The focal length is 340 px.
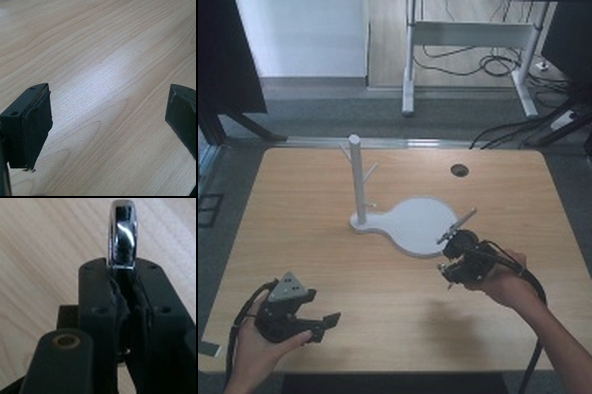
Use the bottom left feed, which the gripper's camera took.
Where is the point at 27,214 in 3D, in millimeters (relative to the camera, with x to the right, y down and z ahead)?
(-39, -45, 185)

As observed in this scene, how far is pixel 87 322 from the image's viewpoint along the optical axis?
7.9 cm

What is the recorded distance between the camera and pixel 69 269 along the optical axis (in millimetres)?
186

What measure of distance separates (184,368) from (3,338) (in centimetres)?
13.2

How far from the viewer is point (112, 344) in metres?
0.080

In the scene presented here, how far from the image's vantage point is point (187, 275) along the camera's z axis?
0.612 ft

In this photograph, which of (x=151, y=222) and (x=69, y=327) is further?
(x=151, y=222)

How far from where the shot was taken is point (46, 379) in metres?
0.062

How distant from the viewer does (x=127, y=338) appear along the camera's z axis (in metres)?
0.094

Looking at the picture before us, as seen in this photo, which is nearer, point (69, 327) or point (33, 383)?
point (33, 383)

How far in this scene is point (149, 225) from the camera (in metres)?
0.186

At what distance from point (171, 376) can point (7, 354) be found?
0.124 m

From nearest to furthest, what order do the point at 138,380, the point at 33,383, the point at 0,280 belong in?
1. the point at 33,383
2. the point at 138,380
3. the point at 0,280

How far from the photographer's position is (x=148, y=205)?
0.186 meters

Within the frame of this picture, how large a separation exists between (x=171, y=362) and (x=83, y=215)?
0.123m

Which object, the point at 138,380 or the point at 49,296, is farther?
the point at 49,296

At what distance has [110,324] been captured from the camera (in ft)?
0.261

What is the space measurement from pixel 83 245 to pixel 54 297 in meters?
0.033

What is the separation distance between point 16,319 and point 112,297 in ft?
0.353

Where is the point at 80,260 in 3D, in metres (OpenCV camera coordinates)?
(-0.010, -0.020, 0.186)

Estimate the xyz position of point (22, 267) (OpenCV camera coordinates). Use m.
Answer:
(-0.041, -0.016, 0.186)

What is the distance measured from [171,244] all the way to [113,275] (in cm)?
9.1

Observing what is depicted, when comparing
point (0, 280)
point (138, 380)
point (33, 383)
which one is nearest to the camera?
point (33, 383)
